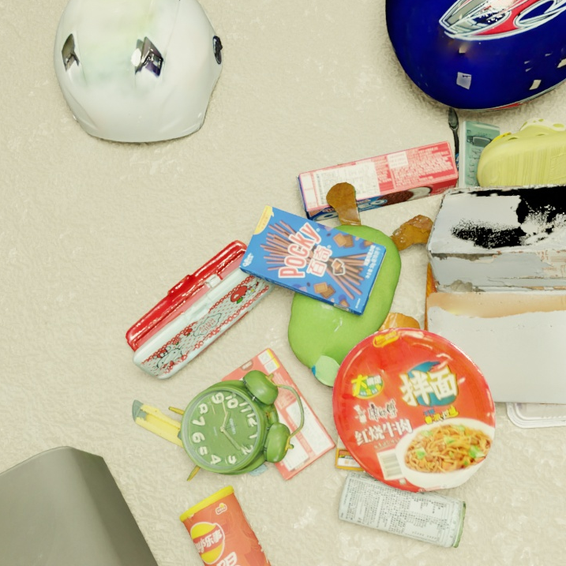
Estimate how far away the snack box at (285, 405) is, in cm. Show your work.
Endpoints: (244, 362), (311, 464)
Physical size: about 15.4 cm
Size in the image = sqrt((311 - 244)^2 + (464 - 362)^2) = 122 px
Focal length: about 720 px
Depth = focal length * physical size / size in the image = 720 * 15.4 / 122 = 90.9 cm
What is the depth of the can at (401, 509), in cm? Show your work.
Endpoints: (341, 493), (463, 526)
Physical size: about 15.0 cm
Size in the image = sqrt((463 - 341)^2 + (526 - 493)^2) = 126 px
Depth = focal length * physical size / size in the image = 720 * 15.0 / 126 = 85.7 cm
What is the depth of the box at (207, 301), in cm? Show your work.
Endpoints: (128, 345), (246, 246)
Physical size: about 19.5 cm
Size in the image = sqrt((246 - 128)^2 + (345 - 246)^2) = 154 px
Depth = focal length * physical size / size in the image = 720 * 19.5 / 154 = 91.2 cm
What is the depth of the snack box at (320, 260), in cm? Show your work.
Endpoints: (252, 236), (374, 282)
Physical size: about 15.6 cm
Size in the image = sqrt((374 - 252)^2 + (282 - 236)^2) = 130 px
Depth = focal length * physical size / size in the image = 720 * 15.6 / 130 = 86.4 cm
